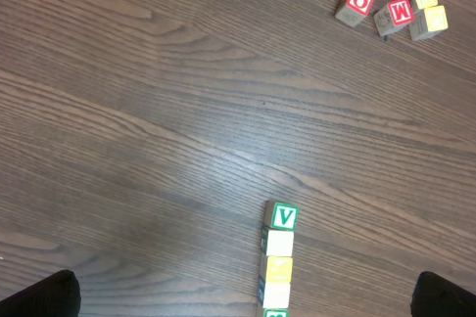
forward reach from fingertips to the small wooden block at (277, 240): 225mm
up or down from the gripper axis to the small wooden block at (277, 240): down
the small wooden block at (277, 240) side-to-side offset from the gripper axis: right: 42mm
